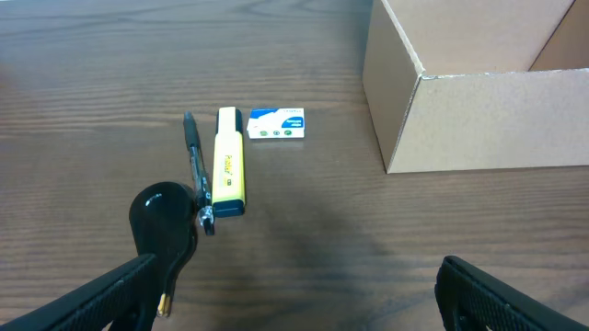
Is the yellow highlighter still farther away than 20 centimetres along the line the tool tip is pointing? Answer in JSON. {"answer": false}
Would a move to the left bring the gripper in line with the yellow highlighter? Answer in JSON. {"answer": true}
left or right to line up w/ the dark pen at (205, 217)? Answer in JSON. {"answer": "left"}
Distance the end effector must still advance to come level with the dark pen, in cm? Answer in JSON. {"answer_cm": 11.4}
